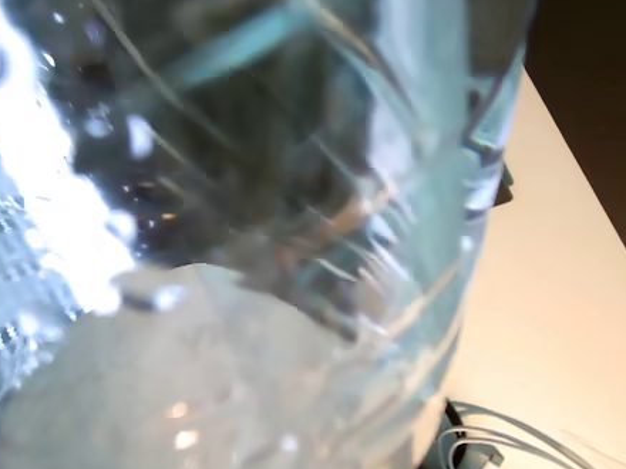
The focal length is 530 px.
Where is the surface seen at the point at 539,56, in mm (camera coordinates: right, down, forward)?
(84, -66, 208)

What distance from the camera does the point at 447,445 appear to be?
0.386 metres

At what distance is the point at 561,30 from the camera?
197 mm

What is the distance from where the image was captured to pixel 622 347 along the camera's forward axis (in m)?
0.238

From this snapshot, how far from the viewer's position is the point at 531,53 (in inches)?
8.29

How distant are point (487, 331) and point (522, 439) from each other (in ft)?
0.249

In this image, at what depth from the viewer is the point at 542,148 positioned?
0.736 ft

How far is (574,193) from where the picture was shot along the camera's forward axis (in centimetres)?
22.3

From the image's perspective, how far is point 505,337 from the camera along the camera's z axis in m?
0.295

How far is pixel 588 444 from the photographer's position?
0.281 m

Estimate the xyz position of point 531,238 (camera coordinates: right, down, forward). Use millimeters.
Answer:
(101, 2, 250)

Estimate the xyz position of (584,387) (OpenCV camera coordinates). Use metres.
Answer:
(0.134, 0.076, 0.266)

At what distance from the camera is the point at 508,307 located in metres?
0.283

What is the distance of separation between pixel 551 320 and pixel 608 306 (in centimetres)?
3.3
